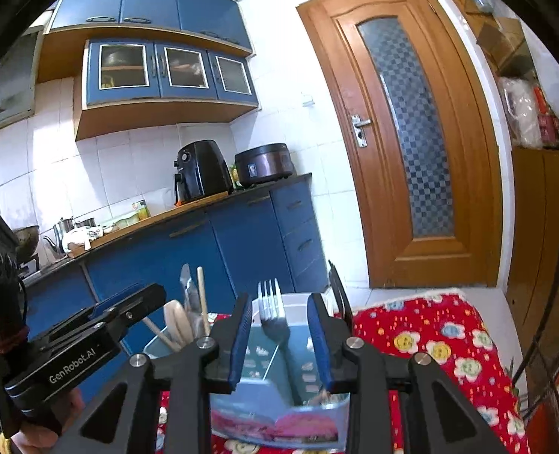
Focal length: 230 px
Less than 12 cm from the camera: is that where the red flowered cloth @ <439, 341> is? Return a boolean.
false

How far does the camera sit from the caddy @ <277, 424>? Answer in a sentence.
The image puts the caddy @ <277, 424> at a depth of 13.6 cm.

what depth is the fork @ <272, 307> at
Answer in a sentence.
From the viewpoint of this photo, the fork @ <272, 307> is 18.8 cm away.

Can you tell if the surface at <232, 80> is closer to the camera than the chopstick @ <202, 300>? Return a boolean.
false

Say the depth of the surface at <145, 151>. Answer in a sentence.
The surface at <145, 151> sits 106.2 cm from the camera.

